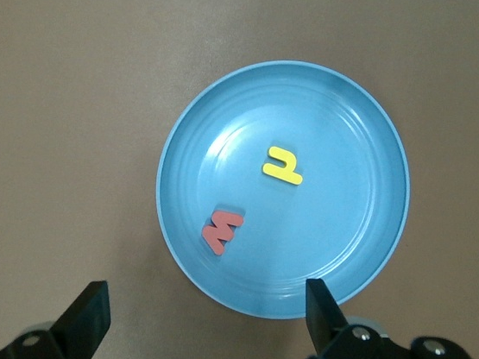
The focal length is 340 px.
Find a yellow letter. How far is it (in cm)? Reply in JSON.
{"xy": [283, 174], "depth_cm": 26.7}
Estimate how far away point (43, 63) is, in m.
0.26
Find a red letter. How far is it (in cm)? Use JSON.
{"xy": [223, 229], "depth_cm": 26.5}
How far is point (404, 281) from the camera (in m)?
0.29
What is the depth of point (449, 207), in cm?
29.4
